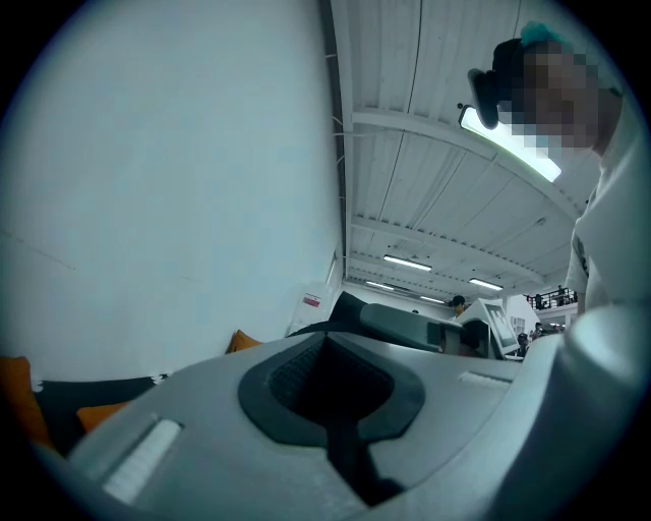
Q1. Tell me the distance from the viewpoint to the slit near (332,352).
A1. 0.09 m

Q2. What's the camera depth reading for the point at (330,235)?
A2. 2.38 m

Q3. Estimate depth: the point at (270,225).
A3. 0.84 m

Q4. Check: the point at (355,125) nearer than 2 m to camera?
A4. Yes

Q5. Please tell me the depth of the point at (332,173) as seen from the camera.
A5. 1.72 m

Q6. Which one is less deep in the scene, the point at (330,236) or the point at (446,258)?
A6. The point at (330,236)

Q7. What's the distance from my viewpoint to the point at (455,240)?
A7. 2.53 m

